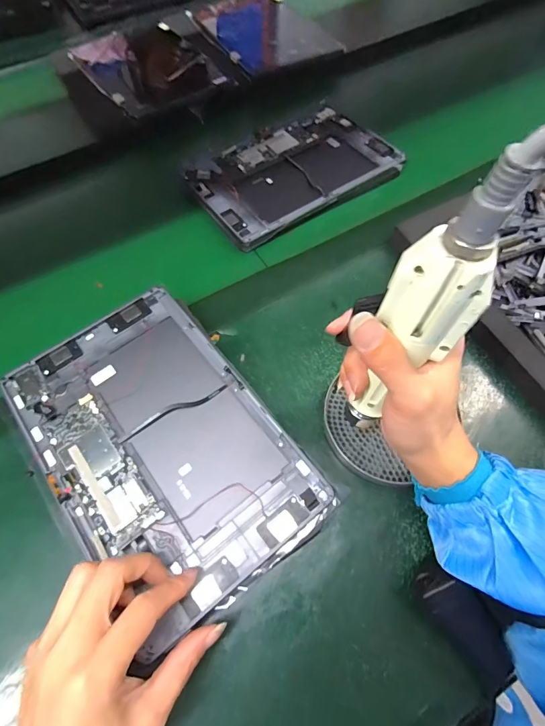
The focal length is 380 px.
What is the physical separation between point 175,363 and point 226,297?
104 millimetres

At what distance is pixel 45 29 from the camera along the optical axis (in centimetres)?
76.8

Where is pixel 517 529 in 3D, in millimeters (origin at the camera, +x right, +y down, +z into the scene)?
(140, 96, 217)

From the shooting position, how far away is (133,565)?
0.757ft

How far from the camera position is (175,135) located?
0.561 meters

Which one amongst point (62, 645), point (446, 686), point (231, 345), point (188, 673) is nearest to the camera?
point (62, 645)

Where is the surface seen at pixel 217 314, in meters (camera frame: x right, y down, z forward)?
(-0.057, -0.050, 0.391)

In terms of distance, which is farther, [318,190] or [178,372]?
[318,190]

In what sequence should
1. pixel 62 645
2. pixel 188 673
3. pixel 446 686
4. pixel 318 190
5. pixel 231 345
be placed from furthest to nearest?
pixel 318 190 → pixel 231 345 → pixel 446 686 → pixel 188 673 → pixel 62 645

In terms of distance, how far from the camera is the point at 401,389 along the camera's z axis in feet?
0.662

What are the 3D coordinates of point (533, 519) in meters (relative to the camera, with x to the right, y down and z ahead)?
(0.150, 0.090, 0.217)

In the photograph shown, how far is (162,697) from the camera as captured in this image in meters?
0.213

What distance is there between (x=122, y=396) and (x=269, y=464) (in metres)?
0.139

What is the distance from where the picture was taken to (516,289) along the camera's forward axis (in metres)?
0.376

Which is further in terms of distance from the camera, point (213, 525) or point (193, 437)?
point (193, 437)

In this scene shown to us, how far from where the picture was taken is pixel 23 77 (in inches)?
26.70

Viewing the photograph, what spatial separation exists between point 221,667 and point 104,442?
0.183 metres

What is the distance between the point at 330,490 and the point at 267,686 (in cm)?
13.4

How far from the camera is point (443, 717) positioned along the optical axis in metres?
0.250

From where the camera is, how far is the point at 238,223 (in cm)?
44.2

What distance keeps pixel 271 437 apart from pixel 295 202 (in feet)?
0.987

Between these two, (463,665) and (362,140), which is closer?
(463,665)

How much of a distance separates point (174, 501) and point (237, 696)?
0.435 feet
